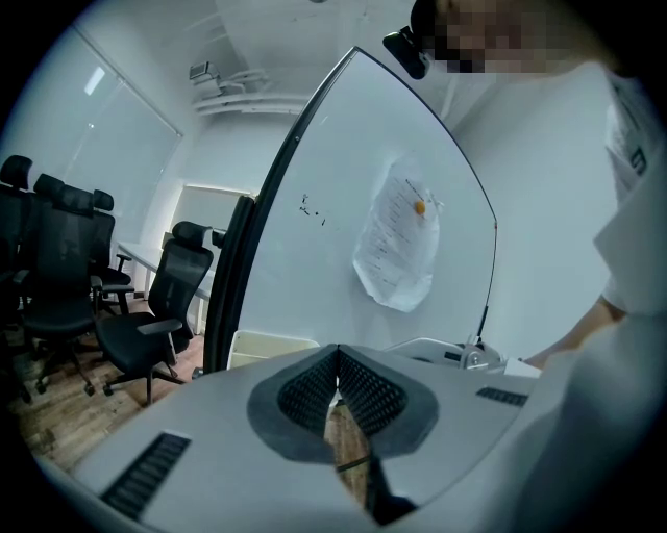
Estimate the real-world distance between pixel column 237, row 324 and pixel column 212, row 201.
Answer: 225.0 cm
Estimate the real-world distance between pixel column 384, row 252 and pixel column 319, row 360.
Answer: 23.1 cm
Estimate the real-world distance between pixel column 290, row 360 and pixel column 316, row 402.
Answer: 2.9 cm
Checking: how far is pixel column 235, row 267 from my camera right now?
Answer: 17.0 cm
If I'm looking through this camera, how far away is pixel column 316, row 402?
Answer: 7.3 cm
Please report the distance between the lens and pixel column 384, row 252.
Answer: 27.7 cm
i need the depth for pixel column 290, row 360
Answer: 8.0 cm
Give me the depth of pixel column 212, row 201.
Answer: 163.2 cm
